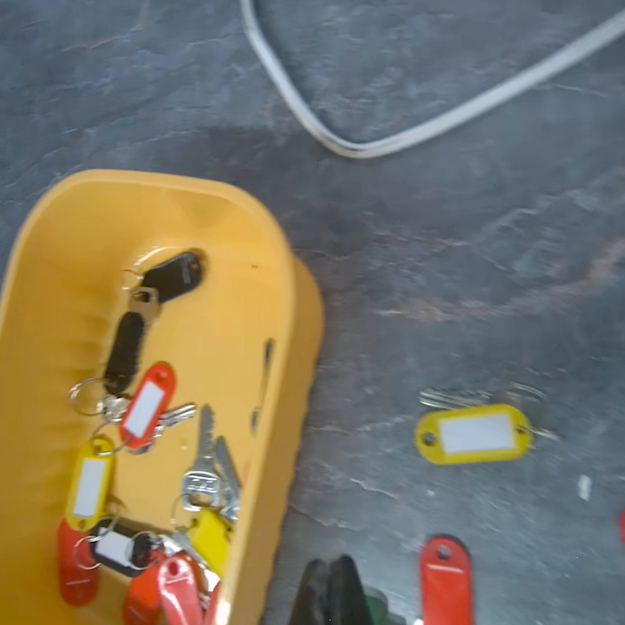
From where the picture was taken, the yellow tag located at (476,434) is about 185 millimeters away.
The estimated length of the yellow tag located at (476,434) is 50 millimeters.
